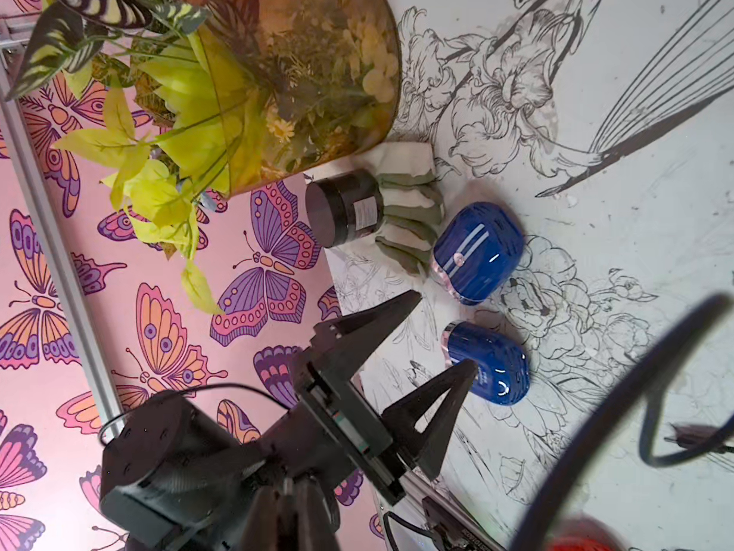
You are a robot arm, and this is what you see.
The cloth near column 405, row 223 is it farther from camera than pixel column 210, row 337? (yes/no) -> no
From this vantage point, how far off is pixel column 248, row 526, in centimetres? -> approximately 7.6 centimetres
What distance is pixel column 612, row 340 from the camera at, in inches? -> approximately 10.9 inches
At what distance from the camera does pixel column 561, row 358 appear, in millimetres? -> approximately 315 millimetres
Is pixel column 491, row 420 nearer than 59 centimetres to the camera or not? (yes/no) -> yes
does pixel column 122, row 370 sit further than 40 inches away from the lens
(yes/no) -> no
